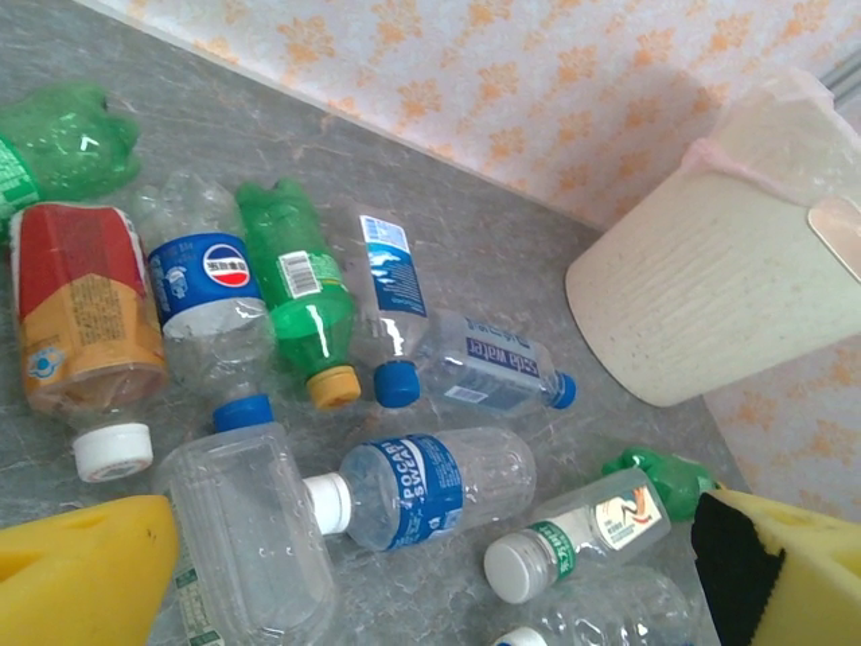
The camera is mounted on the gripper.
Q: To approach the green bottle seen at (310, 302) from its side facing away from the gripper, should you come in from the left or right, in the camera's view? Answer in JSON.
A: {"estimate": "left"}
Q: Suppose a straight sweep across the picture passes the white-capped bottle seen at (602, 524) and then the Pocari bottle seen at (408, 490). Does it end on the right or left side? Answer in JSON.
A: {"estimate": "left"}
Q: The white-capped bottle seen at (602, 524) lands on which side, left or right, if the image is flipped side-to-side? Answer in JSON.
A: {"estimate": "left"}
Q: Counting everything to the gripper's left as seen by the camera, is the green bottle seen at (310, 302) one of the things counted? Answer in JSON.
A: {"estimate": "yes"}
